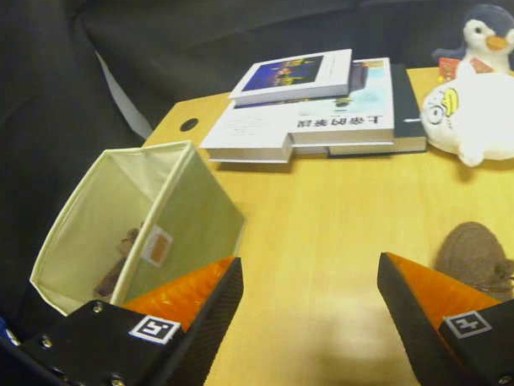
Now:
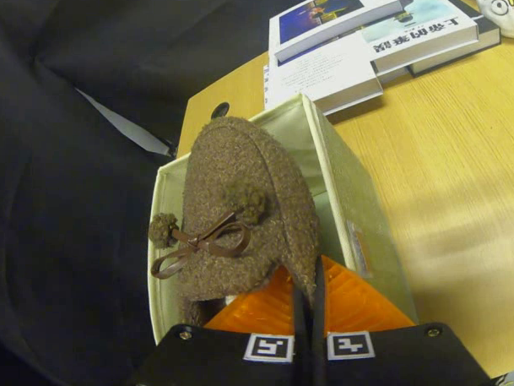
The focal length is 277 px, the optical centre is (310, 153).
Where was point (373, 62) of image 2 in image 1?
[291, 134]
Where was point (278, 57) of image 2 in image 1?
[236, 101]
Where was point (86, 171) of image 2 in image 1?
[71, 128]
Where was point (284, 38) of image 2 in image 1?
[247, 87]
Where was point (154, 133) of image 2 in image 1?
[146, 117]
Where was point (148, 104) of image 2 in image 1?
[146, 93]
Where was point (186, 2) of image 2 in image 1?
[206, 22]
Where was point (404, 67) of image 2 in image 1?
[319, 146]
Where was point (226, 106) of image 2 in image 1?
[195, 122]
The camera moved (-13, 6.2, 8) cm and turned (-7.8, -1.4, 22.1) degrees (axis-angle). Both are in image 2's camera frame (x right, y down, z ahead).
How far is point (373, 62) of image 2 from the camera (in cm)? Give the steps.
Same point in image 1: (291, 134)
Lens distortion: too large to triangulate
Depth ≈ 34.6 cm
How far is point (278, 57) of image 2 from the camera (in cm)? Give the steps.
Same point in image 1: (236, 101)
Lens distortion: too large to triangulate
Depth ≈ 43.8 cm
